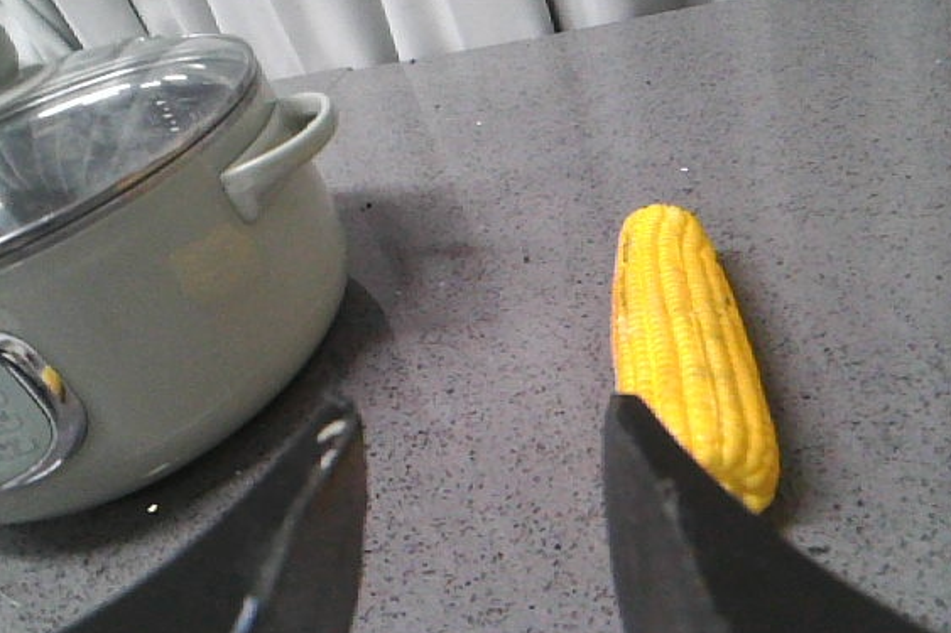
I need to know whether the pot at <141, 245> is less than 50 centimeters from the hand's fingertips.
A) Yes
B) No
A
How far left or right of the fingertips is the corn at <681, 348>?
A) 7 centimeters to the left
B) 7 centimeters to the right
B
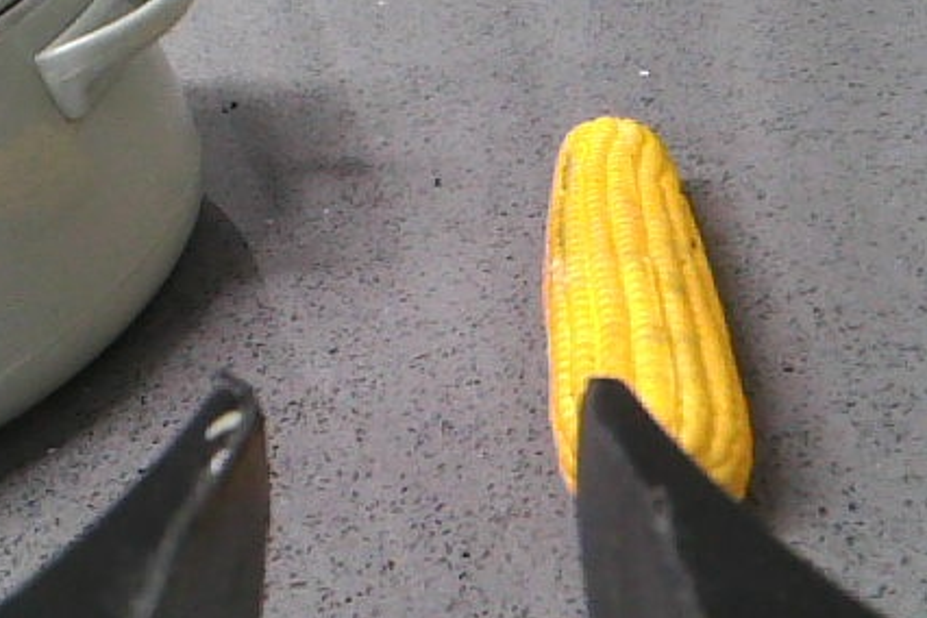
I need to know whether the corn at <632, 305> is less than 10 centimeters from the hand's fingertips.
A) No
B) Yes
A
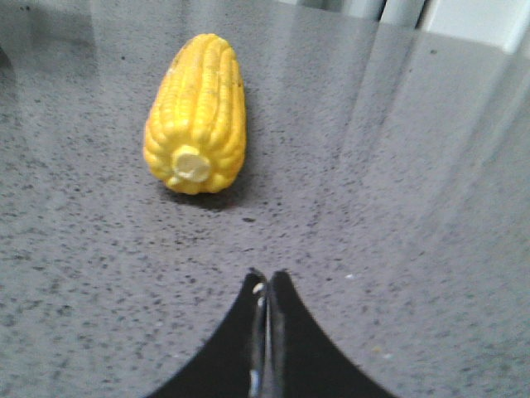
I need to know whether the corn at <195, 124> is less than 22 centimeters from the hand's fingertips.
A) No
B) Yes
B
